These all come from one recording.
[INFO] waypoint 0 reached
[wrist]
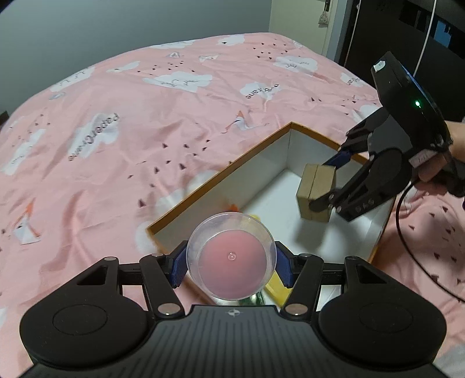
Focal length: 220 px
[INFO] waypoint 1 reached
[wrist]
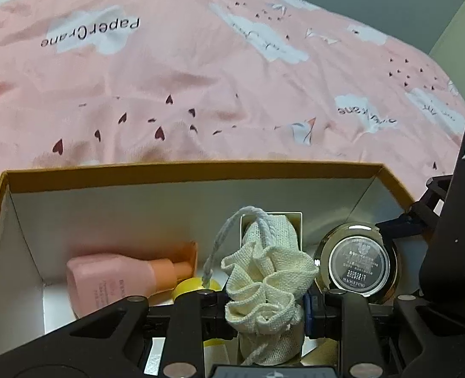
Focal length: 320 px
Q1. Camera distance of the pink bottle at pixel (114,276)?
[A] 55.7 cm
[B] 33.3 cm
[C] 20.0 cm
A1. C

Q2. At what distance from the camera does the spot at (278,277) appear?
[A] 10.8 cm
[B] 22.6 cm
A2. A

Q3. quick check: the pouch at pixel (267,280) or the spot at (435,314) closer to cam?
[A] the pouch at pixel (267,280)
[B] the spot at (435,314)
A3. B

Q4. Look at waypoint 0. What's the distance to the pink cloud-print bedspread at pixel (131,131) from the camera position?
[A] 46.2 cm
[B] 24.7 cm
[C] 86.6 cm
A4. A

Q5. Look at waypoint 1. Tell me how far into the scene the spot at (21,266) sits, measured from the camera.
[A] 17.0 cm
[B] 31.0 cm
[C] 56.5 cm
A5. A

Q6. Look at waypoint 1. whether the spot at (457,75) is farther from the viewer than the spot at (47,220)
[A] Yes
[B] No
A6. A

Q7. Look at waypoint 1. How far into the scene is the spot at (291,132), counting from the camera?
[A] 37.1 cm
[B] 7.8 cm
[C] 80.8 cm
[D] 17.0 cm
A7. A

